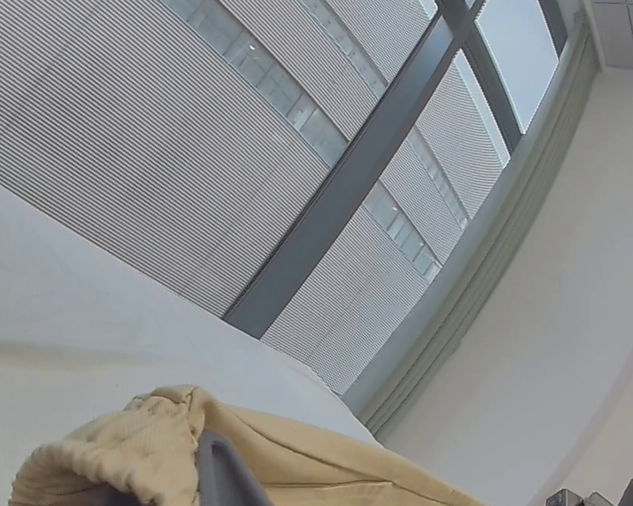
relative depth the spot at (248, 253) wrt the spot at (7, 314): 3.5 feet
closest to lens, the spot at (488, 332) or the spot at (172, 198): the spot at (172, 198)
range to the spot at (401, 211): 5.6 feet
the spot at (68, 185) depth: 3.0 feet
